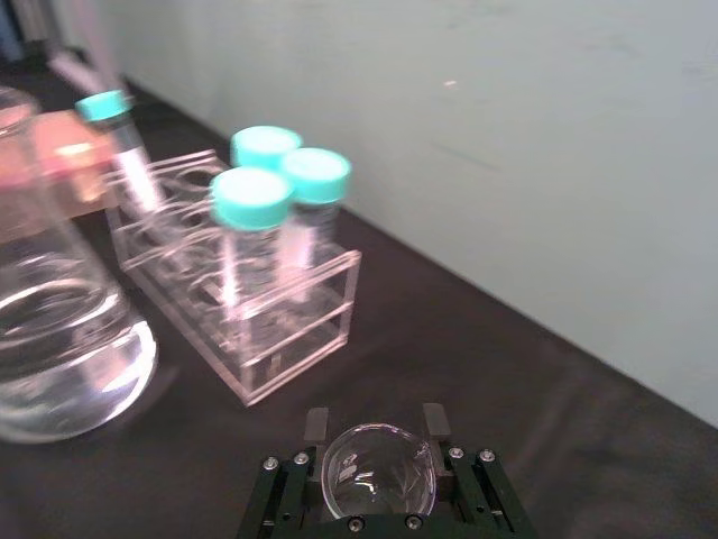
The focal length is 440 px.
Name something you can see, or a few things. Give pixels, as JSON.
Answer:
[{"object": "beaker", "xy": [378, 471]}]

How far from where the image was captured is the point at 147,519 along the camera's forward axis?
0.197m

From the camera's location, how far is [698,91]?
42.4 centimetres

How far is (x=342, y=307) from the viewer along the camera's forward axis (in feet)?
0.900

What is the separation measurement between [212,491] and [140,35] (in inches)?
46.32

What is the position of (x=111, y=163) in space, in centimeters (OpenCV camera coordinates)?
(-20.4, -8.9, 36.5)

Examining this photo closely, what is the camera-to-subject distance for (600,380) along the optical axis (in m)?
0.294

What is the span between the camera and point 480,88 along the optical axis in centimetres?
57.0

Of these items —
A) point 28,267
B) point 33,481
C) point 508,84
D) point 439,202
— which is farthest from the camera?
point 439,202

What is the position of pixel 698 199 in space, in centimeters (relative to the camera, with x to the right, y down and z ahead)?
(35.9, -7.5, 46.0)

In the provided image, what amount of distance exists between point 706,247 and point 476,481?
49.8cm

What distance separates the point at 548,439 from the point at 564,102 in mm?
407

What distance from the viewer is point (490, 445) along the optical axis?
252 millimetres

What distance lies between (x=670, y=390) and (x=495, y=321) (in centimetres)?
41.8

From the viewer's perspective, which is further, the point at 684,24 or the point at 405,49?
the point at 405,49

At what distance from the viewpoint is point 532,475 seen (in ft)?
0.792

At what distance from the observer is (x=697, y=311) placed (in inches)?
20.03

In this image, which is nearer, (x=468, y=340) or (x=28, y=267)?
(x=28, y=267)
